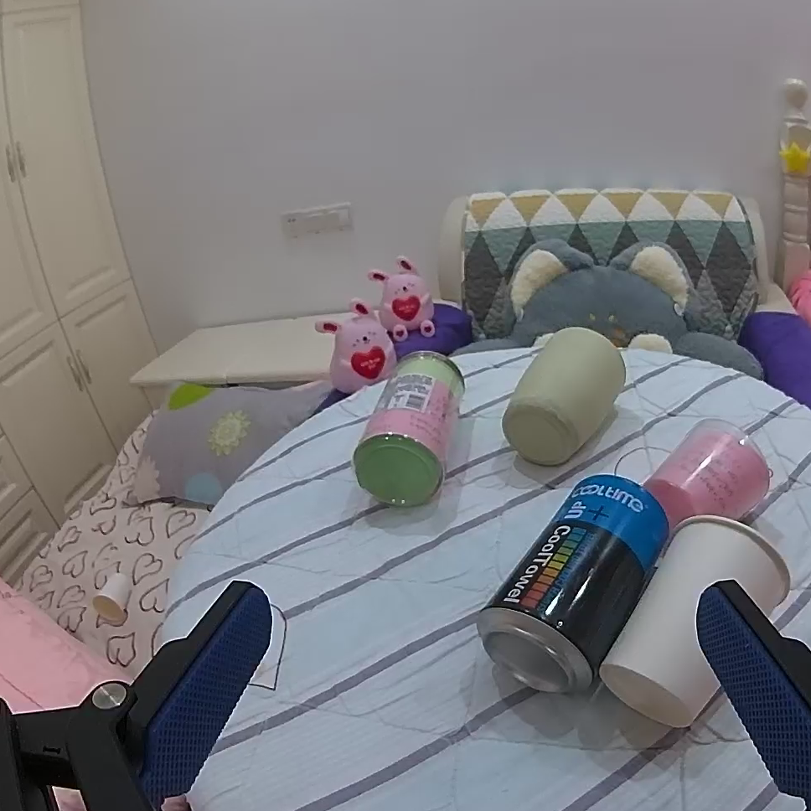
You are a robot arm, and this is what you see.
Query: Give me the depth of the patterned pillow.
Result: approx. 106.7 centimetres
Query: Ignore everything else; how wide is the pale green cup near column 564, row 405?
Result: approx. 7.3 centimetres
Query: Out of the round striped table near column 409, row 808 and the pale green cup near column 564, row 405, which one is the farther away?
Result: the pale green cup
Query: What is the depth value of the pink cup near column 710, row 472?
Result: approx. 27.6 centimetres
